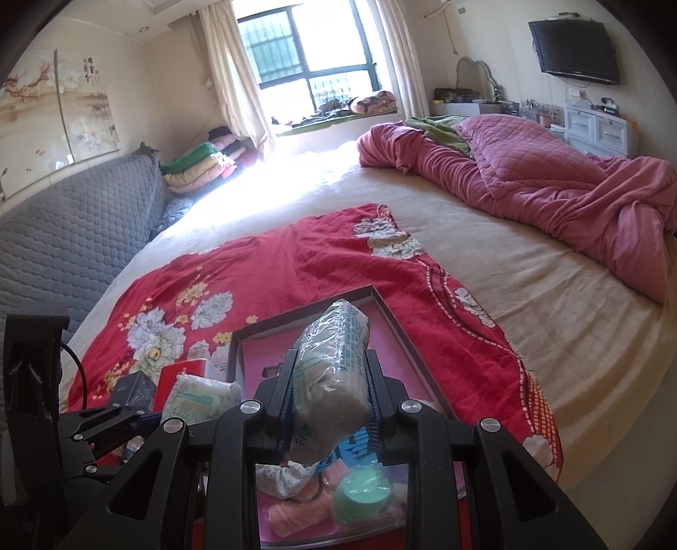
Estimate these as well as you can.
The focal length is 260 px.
Question: distance from camera to point <364, 330>? A rough figure will do.
Answer: 128 mm

Question: Given point <157, 129> and point <203, 213>, return the one farther from the camera.
Answer: point <157, 129>

Question: Is the separation between the bunched pink quilt near <529, 186> and the camera under 220 mm? Reply YES or NO.
Answer: NO

Question: Along the viewing direction, how far away is point <186, 230>? A rough figure will do.
Answer: 1045 mm

